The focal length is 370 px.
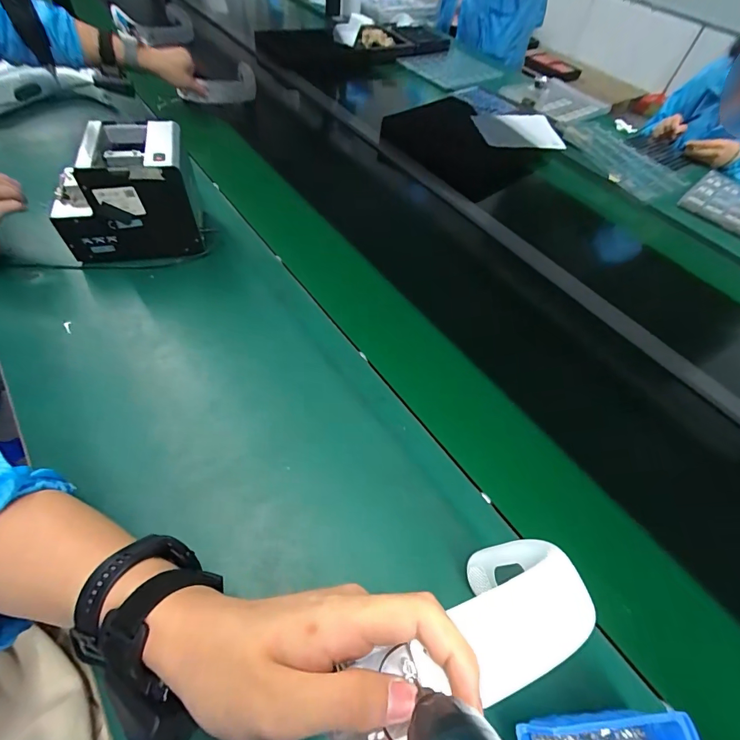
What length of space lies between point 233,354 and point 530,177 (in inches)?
40.94

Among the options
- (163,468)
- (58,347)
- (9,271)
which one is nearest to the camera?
(163,468)

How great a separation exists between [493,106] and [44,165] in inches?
45.76

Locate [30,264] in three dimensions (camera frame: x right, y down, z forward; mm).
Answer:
(-513, -160, 564)

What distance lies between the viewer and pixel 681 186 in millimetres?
1049

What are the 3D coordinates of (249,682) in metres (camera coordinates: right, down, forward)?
(-0.057, 0.147, 0.176)

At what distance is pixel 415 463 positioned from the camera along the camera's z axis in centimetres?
45.9

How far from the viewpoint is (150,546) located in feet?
0.89

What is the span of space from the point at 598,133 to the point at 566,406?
2.954ft

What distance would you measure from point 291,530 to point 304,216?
24.68 inches

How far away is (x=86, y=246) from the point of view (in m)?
0.55

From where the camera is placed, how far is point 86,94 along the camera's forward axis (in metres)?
0.80

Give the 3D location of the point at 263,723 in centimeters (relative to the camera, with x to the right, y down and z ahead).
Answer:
(-4.8, 15.9, 16.8)

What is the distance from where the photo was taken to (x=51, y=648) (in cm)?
35.0

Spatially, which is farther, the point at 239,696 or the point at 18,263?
the point at 18,263

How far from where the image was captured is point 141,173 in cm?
49.2

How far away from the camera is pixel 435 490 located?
1.455ft

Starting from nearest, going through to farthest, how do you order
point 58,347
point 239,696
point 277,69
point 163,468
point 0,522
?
point 239,696 < point 0,522 < point 163,468 < point 58,347 < point 277,69

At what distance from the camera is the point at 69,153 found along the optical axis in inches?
31.19

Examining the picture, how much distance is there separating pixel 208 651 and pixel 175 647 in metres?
0.03

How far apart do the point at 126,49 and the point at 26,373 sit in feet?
2.37

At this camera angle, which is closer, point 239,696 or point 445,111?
point 239,696

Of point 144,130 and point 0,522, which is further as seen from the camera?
point 144,130
